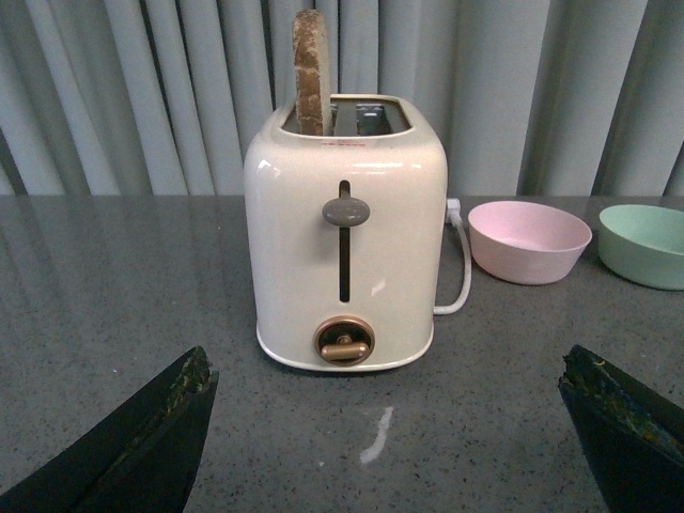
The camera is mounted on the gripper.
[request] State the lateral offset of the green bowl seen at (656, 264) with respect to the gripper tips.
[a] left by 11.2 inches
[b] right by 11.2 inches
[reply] b
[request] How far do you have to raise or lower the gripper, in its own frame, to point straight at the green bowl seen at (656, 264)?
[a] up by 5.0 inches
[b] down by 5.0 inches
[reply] b
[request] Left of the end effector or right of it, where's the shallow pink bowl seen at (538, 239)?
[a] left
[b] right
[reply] b
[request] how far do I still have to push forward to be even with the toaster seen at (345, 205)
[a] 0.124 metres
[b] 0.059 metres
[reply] a
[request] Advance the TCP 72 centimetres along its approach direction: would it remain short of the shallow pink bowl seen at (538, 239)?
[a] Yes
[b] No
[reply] b
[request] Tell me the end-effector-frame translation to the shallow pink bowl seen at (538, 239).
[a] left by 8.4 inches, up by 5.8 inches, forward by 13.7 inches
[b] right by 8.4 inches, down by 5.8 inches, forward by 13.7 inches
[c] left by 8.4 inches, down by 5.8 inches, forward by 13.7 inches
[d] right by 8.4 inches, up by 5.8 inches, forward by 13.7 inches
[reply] b
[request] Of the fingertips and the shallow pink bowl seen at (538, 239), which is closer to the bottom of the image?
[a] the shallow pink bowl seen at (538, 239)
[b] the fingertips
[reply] b
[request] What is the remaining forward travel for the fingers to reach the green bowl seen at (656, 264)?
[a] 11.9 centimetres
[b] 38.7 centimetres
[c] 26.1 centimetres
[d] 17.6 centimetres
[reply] c
